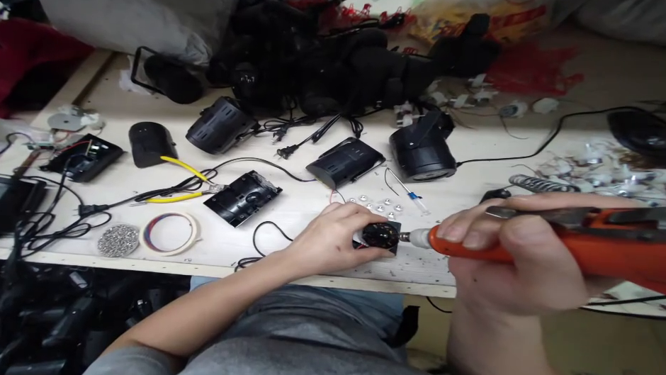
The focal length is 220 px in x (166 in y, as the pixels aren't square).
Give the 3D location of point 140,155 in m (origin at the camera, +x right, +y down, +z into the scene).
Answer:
(-0.329, -0.075, 0.318)

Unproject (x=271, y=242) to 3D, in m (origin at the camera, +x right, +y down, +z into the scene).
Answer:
(-0.098, 0.116, 0.336)

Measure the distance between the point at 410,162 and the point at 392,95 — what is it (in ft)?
0.609

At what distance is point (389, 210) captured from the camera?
1.301 ft

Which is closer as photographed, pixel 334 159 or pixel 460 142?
pixel 334 159

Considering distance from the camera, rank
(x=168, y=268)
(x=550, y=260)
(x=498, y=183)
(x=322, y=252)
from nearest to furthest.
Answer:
(x=550, y=260) → (x=322, y=252) → (x=168, y=268) → (x=498, y=183)

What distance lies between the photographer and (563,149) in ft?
1.672

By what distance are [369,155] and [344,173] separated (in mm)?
66

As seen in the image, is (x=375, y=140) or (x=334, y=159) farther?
(x=375, y=140)

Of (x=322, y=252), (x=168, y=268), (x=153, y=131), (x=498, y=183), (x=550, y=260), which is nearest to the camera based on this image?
(x=550, y=260)

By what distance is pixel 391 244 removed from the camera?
0.999 feet

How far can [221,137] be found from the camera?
0.331m

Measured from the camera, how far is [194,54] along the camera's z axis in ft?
1.305

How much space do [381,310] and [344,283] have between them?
171mm

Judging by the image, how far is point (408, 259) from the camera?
1.209ft

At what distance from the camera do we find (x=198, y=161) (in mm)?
370

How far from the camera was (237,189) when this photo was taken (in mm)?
350

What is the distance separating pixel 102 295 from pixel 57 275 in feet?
0.746

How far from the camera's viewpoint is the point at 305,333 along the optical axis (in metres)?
0.248

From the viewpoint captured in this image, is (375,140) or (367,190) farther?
(375,140)

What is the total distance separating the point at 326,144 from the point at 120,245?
42.6cm

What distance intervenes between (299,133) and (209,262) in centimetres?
34.9

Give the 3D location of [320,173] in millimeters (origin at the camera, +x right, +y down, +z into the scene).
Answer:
(-23, -32, 376)
